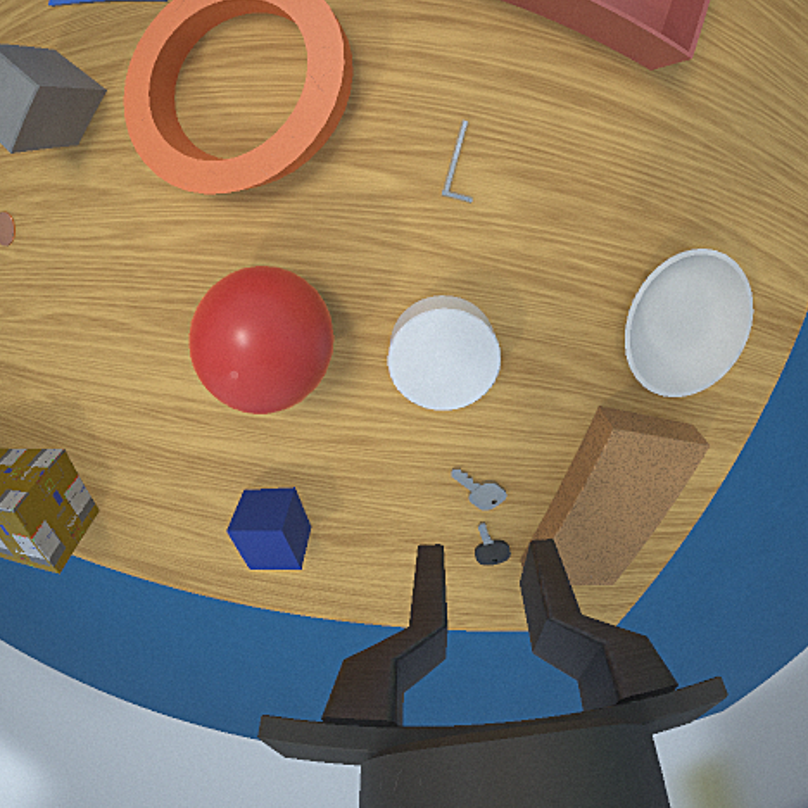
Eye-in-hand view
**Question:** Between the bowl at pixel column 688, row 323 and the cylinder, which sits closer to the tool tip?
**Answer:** the cylinder

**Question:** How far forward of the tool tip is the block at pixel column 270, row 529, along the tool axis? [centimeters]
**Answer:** 9.4 cm

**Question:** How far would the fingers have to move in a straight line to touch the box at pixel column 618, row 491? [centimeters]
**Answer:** 17.0 cm

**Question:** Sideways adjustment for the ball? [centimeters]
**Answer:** 7.7 cm to the left

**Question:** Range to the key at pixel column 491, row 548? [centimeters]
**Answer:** 30.2 cm

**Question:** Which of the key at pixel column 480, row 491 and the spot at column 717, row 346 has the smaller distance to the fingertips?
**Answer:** the key at pixel column 480, row 491

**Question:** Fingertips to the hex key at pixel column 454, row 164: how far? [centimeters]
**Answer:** 16.3 cm

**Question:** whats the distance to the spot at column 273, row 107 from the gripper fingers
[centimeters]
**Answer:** 20.5 cm

